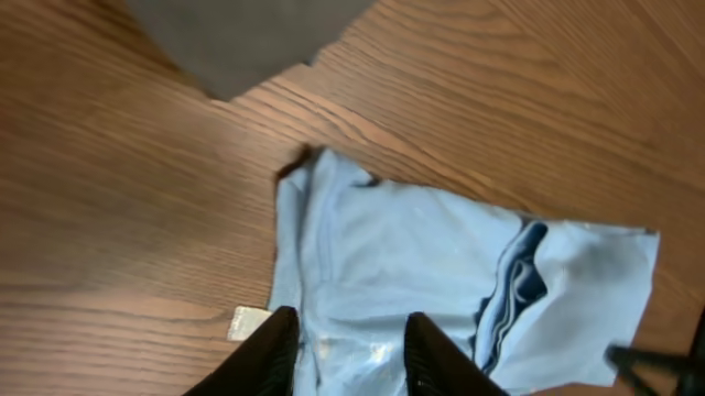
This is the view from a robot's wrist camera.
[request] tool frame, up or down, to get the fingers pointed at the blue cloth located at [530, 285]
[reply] You'd move down.
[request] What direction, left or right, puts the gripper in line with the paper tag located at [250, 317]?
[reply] Hmm, left.
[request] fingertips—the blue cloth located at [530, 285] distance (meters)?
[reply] It measures 0.318 m.
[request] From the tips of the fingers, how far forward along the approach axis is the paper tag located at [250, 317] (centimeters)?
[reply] Close to 12.3 cm.
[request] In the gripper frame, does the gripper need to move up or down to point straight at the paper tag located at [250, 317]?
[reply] Move the gripper down.
